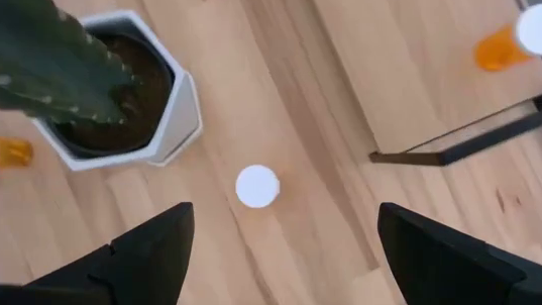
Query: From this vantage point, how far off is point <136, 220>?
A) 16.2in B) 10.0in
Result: A
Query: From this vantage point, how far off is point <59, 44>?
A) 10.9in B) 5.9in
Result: B
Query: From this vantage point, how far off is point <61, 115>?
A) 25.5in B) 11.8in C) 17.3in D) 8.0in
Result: D
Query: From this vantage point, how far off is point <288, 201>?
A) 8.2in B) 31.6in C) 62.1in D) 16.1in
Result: D
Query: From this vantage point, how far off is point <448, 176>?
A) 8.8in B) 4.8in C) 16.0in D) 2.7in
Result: C
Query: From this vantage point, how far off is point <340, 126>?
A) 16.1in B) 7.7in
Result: A
